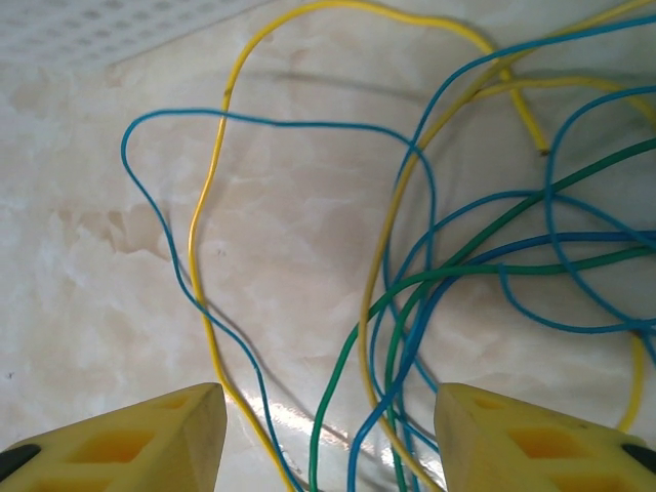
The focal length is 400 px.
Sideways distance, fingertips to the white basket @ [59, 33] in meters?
left by 0.119 m
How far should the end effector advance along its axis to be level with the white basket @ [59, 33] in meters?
0.133 m
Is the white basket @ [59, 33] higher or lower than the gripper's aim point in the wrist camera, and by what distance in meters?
up by 0.082 m
